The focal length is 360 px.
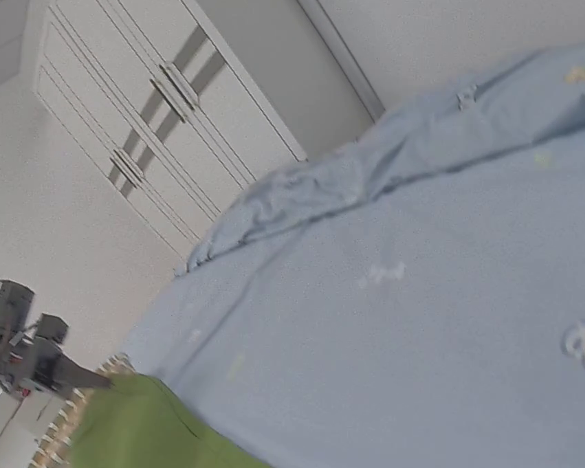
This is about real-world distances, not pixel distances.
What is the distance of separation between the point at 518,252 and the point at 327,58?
157.0cm

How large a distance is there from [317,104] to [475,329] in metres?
1.42

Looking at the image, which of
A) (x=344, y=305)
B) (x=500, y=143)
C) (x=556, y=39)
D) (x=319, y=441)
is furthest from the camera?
(x=556, y=39)

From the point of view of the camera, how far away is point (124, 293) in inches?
106.14

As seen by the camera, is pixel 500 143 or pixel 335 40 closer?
pixel 500 143

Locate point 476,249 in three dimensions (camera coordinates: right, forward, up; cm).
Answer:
(15.1, 27.5, -0.8)

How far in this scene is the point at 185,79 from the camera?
1.50 m

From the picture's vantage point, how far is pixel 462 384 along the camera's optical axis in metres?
0.17

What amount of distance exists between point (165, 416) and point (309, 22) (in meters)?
1.67

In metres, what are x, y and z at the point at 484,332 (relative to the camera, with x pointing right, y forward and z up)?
(0.118, 0.195, -0.058)

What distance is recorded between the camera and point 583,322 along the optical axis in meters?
0.15

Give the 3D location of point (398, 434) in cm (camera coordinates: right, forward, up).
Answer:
(5.6, 17.5, -11.3)

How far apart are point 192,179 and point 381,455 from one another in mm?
1858

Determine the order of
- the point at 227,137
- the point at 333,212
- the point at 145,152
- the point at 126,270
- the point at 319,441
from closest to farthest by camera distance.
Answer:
the point at 319,441
the point at 333,212
the point at 227,137
the point at 145,152
the point at 126,270

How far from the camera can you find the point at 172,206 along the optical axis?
85.97 inches

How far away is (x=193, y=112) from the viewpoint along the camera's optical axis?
5.216 ft

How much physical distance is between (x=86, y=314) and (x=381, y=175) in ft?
9.34

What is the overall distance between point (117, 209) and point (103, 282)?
1.844 feet

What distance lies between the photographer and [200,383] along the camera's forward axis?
17.02 inches

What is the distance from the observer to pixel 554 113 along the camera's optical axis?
361mm

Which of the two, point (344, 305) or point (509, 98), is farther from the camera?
point (509, 98)

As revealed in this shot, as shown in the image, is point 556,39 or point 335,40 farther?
point 335,40

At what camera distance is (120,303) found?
2.71m
